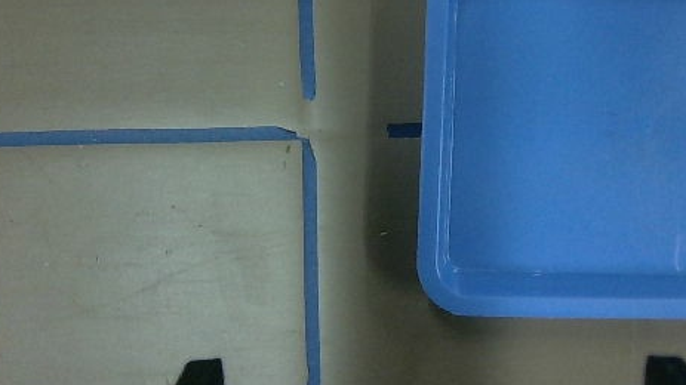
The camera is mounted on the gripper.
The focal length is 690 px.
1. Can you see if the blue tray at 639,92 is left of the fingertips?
no
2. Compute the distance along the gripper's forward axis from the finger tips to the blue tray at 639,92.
The remaining forward travel before the fingers are even with the blue tray at 639,92 is 344 mm.
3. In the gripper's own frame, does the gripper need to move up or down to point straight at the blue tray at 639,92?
In the gripper's frame, pointing straight at the blue tray at 639,92 requires the gripper to move up.
